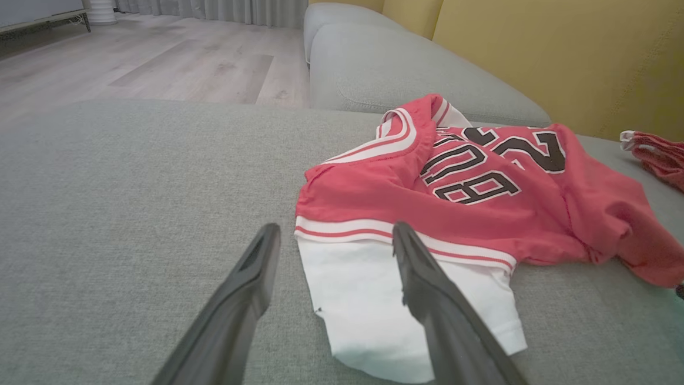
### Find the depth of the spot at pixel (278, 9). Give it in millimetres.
The depth is 3199 millimetres.

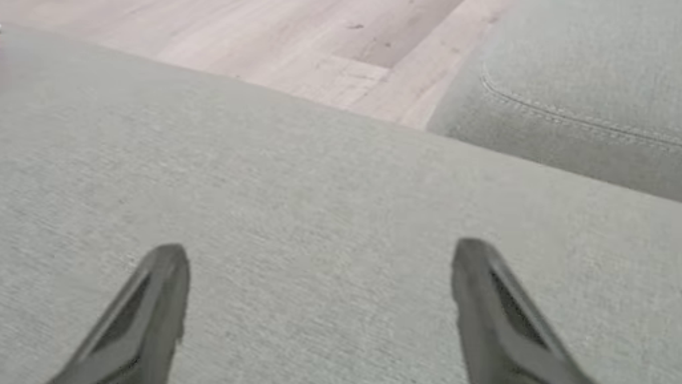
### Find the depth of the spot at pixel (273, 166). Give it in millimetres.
The depth is 332 millimetres.

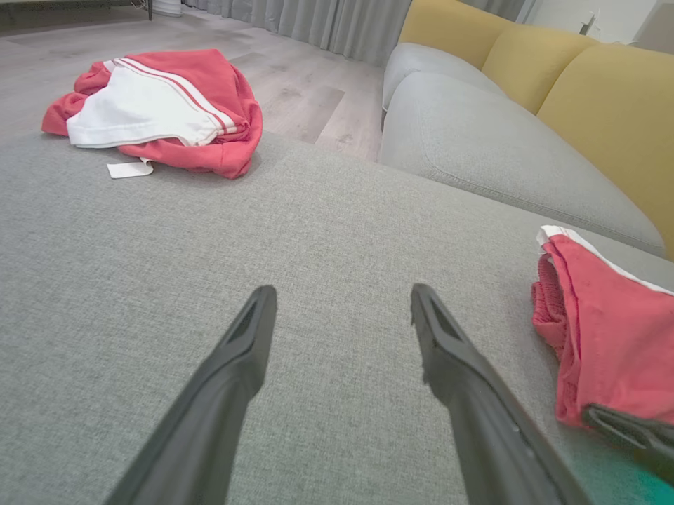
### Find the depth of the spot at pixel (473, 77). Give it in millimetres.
The depth is 1655 millimetres.

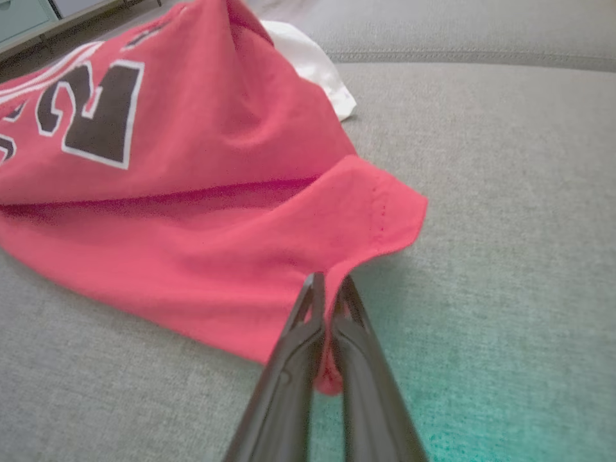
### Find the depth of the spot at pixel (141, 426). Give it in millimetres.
The depth is 104 millimetres.

